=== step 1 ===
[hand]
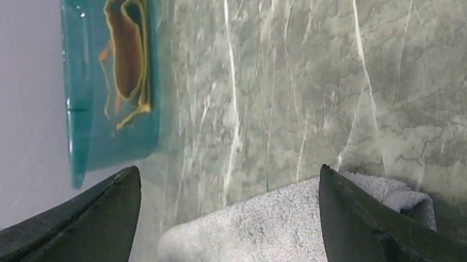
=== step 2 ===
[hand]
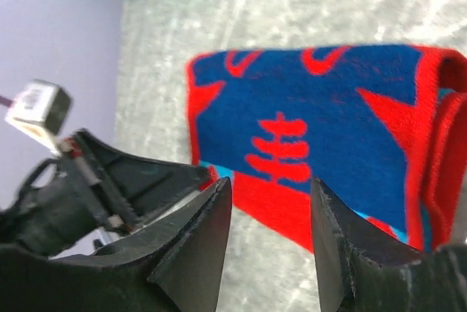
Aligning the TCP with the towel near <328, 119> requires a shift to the right.
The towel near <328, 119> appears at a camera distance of 21.5 centimetres.
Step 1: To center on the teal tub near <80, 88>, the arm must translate left.
